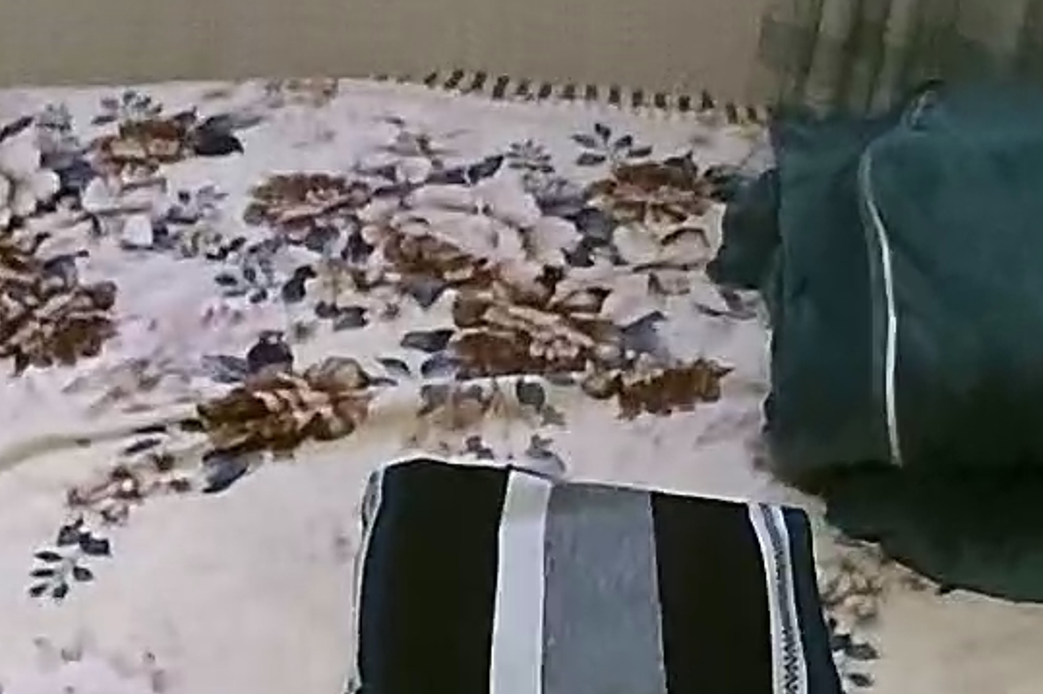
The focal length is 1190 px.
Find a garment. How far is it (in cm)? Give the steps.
Position in the image: (585, 671)
Edge pixels: (357, 659), (833, 659)
Span in the image = 833 - 357 = 476 px
Physical span ~ 24.7 cm
Depth = focal length * physical span / span in the image = 1190 * 24.7 / 476 = 61.8 cm
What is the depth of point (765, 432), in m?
0.83
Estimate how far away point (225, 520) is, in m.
0.80
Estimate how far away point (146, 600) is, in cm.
74.7
